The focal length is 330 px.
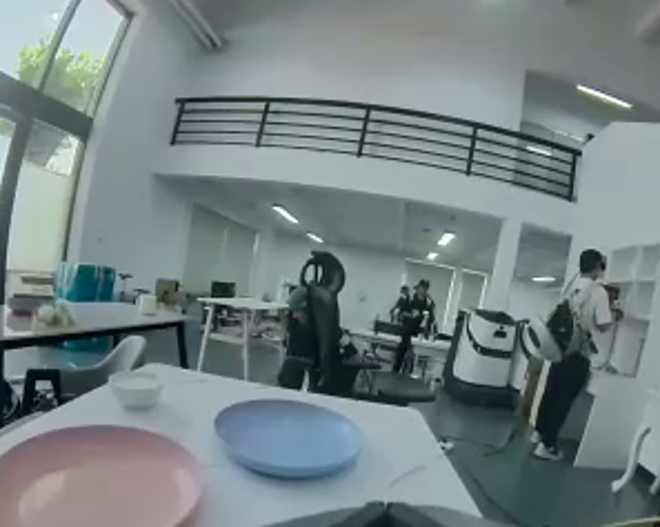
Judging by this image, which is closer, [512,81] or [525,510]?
[525,510]

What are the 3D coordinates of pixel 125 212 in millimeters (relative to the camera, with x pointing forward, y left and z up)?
(4823, 3041, 853)

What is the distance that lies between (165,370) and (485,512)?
1.641 metres

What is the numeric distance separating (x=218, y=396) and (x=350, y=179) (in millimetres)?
4261

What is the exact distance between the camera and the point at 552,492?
4.805 ft

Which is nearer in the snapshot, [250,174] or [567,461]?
[567,461]

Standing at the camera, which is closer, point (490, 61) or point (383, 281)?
point (490, 61)

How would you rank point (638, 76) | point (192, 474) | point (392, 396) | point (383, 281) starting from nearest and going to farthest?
1. point (192, 474)
2. point (392, 396)
3. point (638, 76)
4. point (383, 281)

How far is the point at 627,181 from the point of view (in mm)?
2776

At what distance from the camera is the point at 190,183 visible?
6.123 m

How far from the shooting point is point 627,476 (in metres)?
1.388

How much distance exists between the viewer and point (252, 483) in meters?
0.384

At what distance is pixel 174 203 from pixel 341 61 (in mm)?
3613

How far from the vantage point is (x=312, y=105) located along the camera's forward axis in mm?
5054

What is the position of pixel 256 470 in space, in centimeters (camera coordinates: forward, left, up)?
(39.9, 10.8, -27.5)

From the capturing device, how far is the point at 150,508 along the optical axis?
11.64 inches

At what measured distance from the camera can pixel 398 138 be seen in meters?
4.756

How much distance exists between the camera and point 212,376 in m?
0.805

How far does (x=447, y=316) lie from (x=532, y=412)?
5.936 meters

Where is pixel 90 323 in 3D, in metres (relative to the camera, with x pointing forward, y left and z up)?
(1.279, 1.019, -0.207)

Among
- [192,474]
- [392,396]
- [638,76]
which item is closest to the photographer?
[192,474]

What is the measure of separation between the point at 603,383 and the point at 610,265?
1.303 metres

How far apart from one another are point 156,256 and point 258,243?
356.4 centimetres
